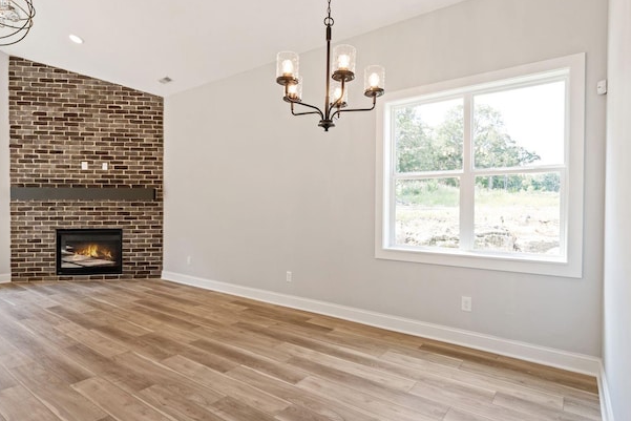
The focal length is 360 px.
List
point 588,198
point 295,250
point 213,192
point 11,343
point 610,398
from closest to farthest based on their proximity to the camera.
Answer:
point 610,398
point 588,198
point 11,343
point 295,250
point 213,192

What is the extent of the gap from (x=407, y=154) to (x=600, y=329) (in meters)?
2.08

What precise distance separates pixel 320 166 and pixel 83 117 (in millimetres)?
4267

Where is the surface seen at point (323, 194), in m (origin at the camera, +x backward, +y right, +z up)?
(-4.00, 0.10, 0.18)

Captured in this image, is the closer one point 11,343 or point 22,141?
point 11,343

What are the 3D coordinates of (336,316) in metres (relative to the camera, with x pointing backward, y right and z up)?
(-3.87, 0.23, -1.15)

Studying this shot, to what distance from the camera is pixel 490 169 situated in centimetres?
307

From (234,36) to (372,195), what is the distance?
2376 mm

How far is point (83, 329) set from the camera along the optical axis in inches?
136

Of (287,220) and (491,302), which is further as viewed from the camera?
(287,220)

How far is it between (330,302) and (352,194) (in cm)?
122

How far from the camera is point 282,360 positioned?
9.21ft

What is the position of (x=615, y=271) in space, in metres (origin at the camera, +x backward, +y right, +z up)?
(-1.91, 1.63, -0.33)

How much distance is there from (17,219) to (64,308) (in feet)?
8.00

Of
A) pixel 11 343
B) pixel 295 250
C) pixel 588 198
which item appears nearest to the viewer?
pixel 588 198

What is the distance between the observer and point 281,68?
2248mm

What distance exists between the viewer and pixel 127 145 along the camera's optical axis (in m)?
5.86

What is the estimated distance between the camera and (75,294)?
4.85 metres

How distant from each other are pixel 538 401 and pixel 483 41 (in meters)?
2.75

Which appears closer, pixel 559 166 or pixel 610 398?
pixel 610 398

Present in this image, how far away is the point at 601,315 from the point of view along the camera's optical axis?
2527 millimetres

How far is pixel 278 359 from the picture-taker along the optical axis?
2826 mm

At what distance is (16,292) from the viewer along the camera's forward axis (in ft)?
16.1
